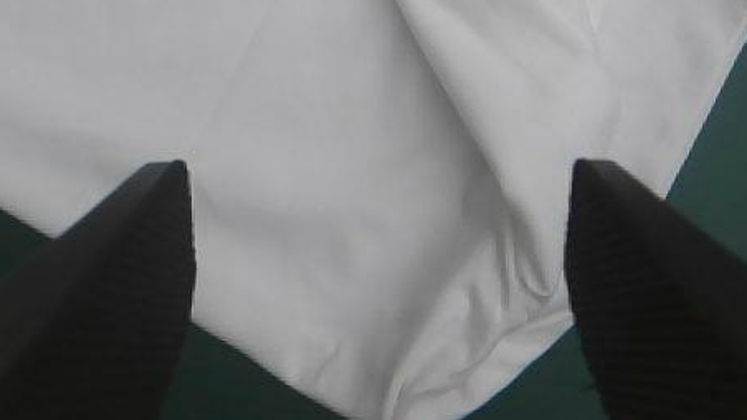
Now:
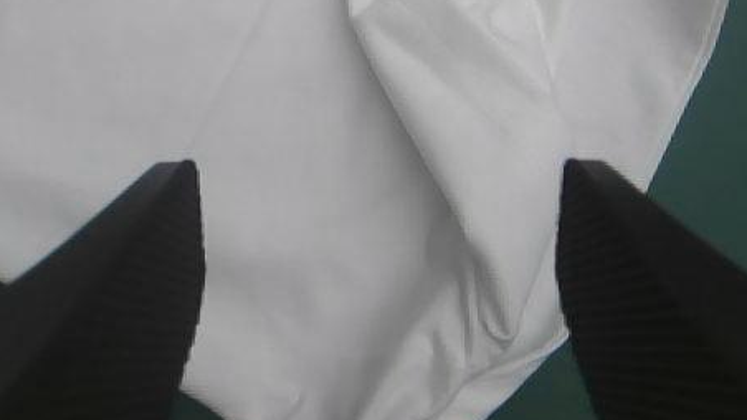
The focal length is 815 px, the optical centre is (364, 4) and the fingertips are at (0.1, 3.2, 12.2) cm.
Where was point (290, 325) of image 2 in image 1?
[326, 276]
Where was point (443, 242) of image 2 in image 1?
[480, 199]
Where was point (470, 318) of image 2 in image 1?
[507, 274]
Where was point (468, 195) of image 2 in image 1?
[506, 154]
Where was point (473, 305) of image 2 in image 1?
[511, 261]
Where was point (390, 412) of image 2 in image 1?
[428, 363]
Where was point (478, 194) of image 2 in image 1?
[516, 152]
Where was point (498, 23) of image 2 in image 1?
out of view
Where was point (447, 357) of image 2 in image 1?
[484, 311]
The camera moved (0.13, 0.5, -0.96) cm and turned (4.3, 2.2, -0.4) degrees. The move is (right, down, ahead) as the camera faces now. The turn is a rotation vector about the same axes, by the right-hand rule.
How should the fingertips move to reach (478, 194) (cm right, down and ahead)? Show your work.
Match in image 1: (516, 152)
Lens distortion: small
With the camera's turn undone = (516, 152) rotated by (-4.3, -2.2, 0.4) degrees = (485, 216)
Disparity in y = 216 - 194 = 22 px
Pixels from centre = 216 - 4 = 212 px
Depth = (focal length * move down - pixels from centre * move ahead) / disparity = (815 * 0.5 - 212 * (-0.96)) / 22 = (407.5 - (-203.52)) / 22 = 611.02 / 22 = 27.8 cm
Right of the camera = (x - centre x) * depth / focal length = (478 - 364) * 27.8 / 815 = 3.9 cm
Down from the camera = (y - centre y) * depth / focal length = (194 - 4) * 27.8 / 815 = 6.5 cm
From the fingertips = (right, down, depth) - fingertips = (3.9, 6.5, 27.8) - (0.1, 3.2, 12.2) = (3.8, 3.3, 15.6) cm
If I closed now, would that point be between the fingertips? no
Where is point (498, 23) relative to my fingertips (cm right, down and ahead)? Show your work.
Match in image 1: out of view, so can't triangulate
Depth by eye ~ 30.1 cm
Right of the camera = (x - centre x) * depth / focal length = (498 - 364) * 30.1 / 815 = 4.9 cm
Down from the camera = (y - centre y) * depth / focal length = (23 - 4) * 30.1 / 815 = 0.7 cm
From the fingertips = (right, down, depth) - fingertips = (4.9, 0.7, 30.1) - (0.1, 3.2, 12.2) = (4.8, -2.5, 17.9) cm
If I closed now, would that point be between the fingertips? no
